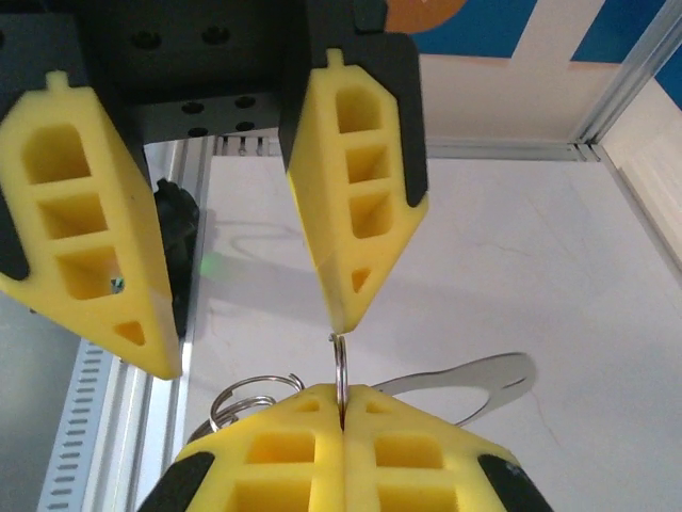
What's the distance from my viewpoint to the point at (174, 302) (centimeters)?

Somewhere near 52.5cm.

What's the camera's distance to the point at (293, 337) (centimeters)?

I'd say 51.9cm.

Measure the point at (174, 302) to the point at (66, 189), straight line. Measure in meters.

Somewhere around 0.477m.

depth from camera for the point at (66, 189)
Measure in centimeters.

Approximately 7.9cm.

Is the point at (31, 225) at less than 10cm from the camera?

Yes

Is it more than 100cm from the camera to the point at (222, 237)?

No

